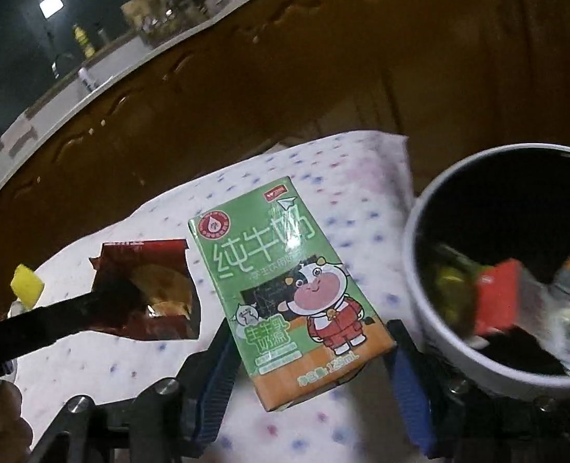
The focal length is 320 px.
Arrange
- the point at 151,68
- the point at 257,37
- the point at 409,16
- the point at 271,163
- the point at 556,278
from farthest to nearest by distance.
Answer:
the point at 151,68 > the point at 257,37 > the point at 409,16 > the point at 271,163 > the point at 556,278

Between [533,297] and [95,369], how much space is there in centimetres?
40.4

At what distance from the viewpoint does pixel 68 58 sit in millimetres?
1382

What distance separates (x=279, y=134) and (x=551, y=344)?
1.517m

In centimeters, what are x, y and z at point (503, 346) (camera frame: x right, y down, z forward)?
(13.7, 7.3, 15.8)

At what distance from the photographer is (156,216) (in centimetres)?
46.8

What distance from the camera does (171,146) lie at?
4.743ft

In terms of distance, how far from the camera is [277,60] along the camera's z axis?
1065mm

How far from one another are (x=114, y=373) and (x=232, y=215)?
0.245m

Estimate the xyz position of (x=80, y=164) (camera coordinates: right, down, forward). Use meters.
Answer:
(-0.972, -0.320, 1.262)

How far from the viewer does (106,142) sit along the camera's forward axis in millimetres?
1288

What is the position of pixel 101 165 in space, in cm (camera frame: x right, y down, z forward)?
(-87.6, -31.6, 131.8)

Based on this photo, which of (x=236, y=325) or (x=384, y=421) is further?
(x=384, y=421)

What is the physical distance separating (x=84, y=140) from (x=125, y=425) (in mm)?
1549

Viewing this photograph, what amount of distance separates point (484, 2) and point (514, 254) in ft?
1.382

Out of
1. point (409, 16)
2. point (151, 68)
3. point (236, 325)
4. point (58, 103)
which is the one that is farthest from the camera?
point (58, 103)

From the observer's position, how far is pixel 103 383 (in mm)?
256

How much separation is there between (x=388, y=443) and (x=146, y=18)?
199.5 centimetres

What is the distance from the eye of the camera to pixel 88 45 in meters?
1.410

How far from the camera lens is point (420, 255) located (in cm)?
19.2

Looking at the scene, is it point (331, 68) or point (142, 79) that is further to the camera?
point (142, 79)

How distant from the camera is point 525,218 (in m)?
0.229

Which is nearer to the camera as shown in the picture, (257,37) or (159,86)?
(257,37)
